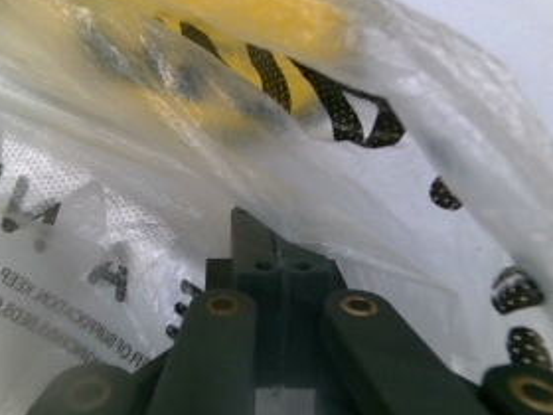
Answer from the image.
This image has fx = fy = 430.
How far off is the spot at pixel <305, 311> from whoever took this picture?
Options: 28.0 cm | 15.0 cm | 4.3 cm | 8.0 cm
8.0 cm

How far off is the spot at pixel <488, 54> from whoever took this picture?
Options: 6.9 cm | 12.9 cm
12.9 cm

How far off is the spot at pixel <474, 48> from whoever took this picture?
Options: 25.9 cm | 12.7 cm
12.7 cm

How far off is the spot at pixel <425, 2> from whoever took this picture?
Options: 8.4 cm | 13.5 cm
13.5 cm

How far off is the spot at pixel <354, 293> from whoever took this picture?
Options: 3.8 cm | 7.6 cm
7.6 cm

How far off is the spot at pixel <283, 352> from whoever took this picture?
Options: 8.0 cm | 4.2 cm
8.0 cm

